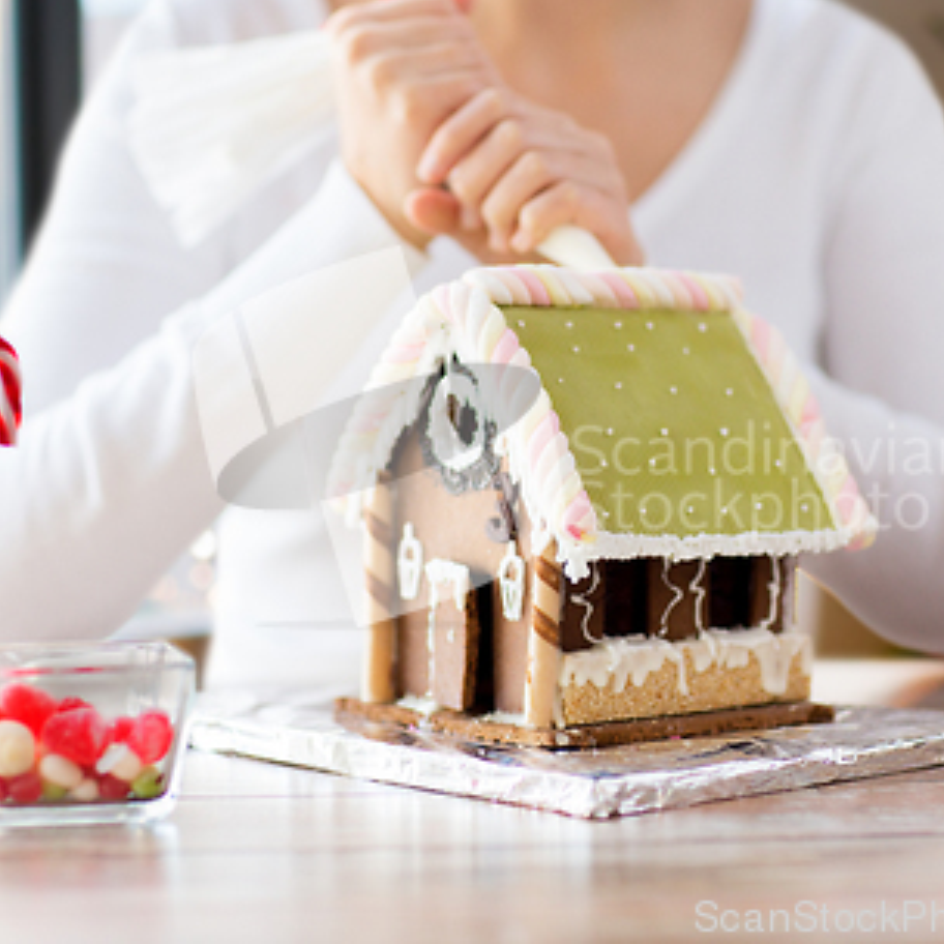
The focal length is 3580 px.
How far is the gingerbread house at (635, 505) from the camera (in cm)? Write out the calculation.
Endpoints: (335, 499), (864, 502)
Real size ≈ 20.7 cm
Apparent size = √((864 - 335)² + (502 - 499)²) = 529 px
Distance = focal length · real size / apparent size = 3580 · 20.7 / 529 = 140.1 cm
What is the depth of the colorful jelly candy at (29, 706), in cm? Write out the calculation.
Endpoints: (3, 689), (48, 718)
Real size ≈ 1.9 cm
Apparent size = √((48 - 3)² + (718 - 689)²) = 54 px
Distance = focal length · real size / apparent size = 3580 · 1.9 / 54 = 126.0 cm
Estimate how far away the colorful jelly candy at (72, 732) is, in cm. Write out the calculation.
Endpoints: (47, 719), (105, 749)
Real size ≈ 2.3 cm
Apparent size = √((105 - 47)² + (749 - 719)²) = 65 px
Distance = focal length · real size / apparent size = 3580 · 2.3 / 65 = 126.7 cm
